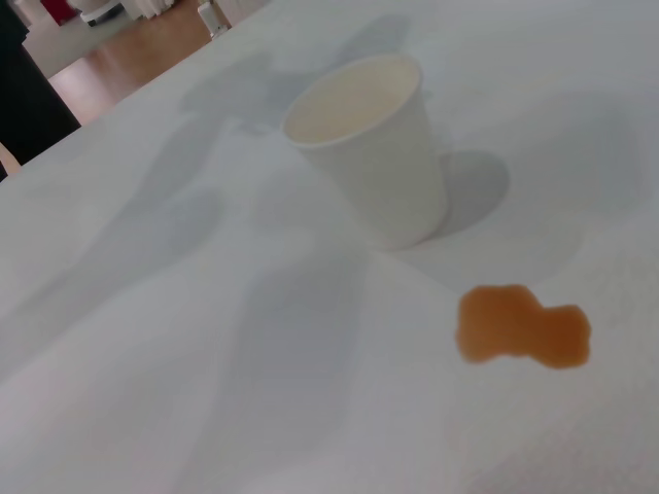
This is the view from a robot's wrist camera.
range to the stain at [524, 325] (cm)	27.3
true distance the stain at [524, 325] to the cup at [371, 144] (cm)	10.7
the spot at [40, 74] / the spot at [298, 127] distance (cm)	94.7
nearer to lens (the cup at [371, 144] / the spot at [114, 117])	cup at [371, 144]
